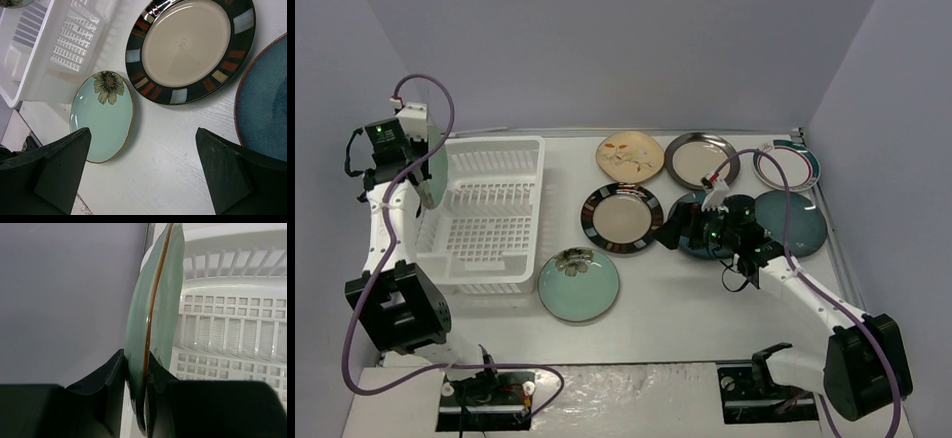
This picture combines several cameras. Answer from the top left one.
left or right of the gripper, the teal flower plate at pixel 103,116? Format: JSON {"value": "left"}
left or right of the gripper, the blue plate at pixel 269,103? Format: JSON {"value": "right"}
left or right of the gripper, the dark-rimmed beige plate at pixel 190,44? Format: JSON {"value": "right"}
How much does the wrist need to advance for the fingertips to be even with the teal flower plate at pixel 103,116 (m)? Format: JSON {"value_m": 0.157}
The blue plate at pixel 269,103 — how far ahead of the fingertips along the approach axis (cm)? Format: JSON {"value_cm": 6.3}
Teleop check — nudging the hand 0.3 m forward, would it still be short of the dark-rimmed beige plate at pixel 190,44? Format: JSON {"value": false}
